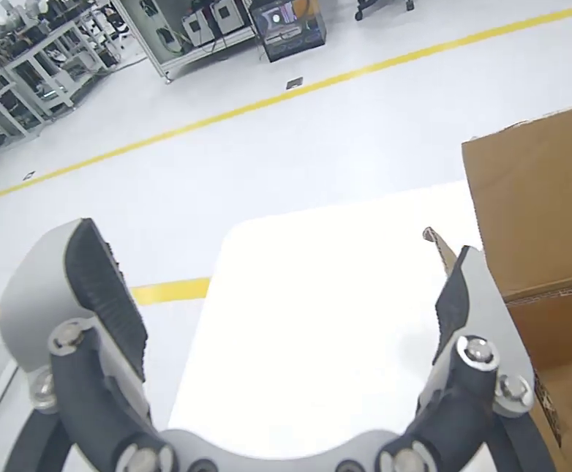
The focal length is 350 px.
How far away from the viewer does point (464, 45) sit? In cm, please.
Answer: 190.1 cm.
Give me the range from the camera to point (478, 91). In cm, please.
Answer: 160.9 cm.
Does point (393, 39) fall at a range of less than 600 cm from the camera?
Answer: Yes.
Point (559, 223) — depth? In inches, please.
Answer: 9.4 in.
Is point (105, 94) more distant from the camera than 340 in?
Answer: No.
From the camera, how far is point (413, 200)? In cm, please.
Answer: 55.8 cm.
